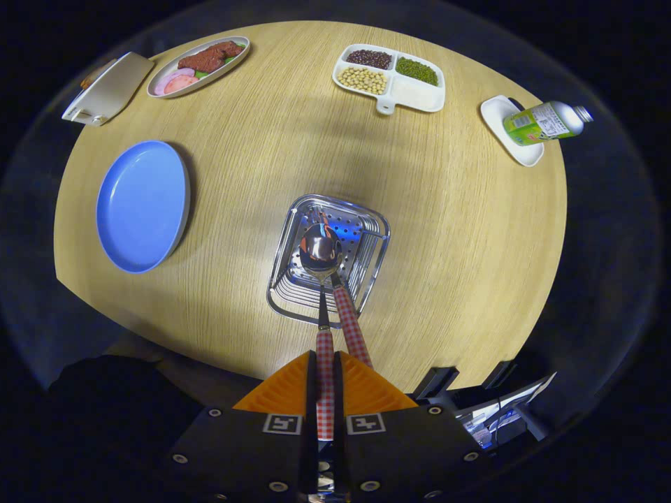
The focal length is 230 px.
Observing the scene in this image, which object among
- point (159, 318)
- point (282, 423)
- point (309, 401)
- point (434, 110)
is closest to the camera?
point (282, 423)

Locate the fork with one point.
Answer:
[352,330]

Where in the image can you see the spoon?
[321, 250]

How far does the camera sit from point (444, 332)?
281mm

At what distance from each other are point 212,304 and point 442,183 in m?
0.350

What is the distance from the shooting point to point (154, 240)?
24.6cm

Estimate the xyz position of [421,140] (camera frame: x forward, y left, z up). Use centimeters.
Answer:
(24.6, -11.0, 16.2)

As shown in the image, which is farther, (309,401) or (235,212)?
(235,212)

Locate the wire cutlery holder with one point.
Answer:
(290, 297)

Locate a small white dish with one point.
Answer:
(499, 119)

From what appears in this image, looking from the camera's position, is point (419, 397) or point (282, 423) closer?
point (282, 423)

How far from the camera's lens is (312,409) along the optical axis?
0.075m

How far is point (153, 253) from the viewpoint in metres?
0.248

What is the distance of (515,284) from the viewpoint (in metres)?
0.275

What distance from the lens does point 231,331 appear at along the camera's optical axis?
27.7cm

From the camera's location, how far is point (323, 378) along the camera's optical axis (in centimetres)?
11.0

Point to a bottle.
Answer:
(546,123)

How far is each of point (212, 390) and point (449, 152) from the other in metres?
0.512

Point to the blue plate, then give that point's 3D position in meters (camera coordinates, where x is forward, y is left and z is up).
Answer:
(143,205), at (0.236, 0.272, 0.080)

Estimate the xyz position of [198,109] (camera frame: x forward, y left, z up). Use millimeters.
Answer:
(225, 195, 243)

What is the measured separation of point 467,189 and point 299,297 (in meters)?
0.268

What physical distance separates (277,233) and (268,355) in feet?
0.637

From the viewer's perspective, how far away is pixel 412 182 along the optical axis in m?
0.253
